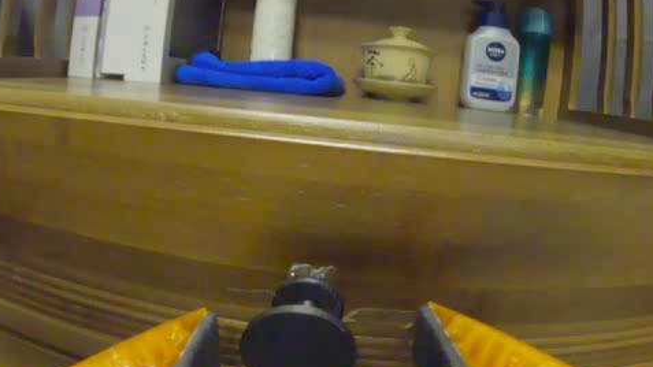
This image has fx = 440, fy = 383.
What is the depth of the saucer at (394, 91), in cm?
43.4
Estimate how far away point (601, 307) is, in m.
0.153
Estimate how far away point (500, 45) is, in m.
0.446
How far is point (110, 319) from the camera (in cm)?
16.8
